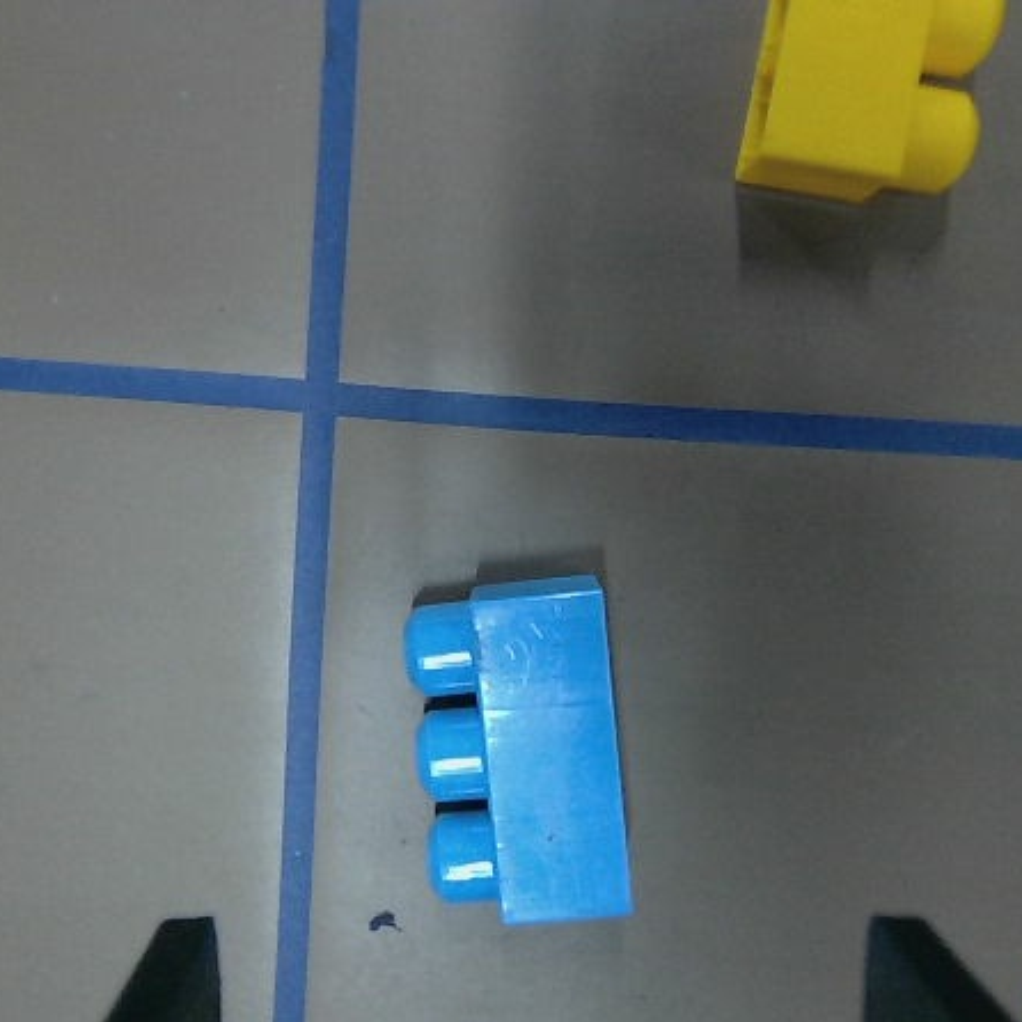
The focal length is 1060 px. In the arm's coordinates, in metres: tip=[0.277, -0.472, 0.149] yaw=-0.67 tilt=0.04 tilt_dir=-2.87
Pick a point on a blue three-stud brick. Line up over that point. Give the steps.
Blue three-stud brick: at (553, 743)
Going straight down, the gripper lands at: (523, 693)
Error right in the picture ≈ 0.009 m
Error up in the picture ≈ -0.015 m
Picture right, in the arm's axes = (cos(yaw), sin(yaw)) = (cos(-0.67), sin(-0.67)) = (0.784, -0.621)
Picture up, in the arm's axes = (-sin(yaw), cos(yaw)) = (0.621, 0.784)
Move = error right · picture right + error up · picture up = 0.009 · (0.784, -0.621) + (-0.015) · (0.621, 0.784) = (-0.002, -0.017) m
New position = tip + move = (0.277, -0.472) + (-0.002, -0.017) = (0.275, -0.489) m
Distance to move = √((-0.002)² + (-0.017)²) = 0.017 m
Lined up before the move (within 0.02 m)? 0.017 < 0.02, so yes
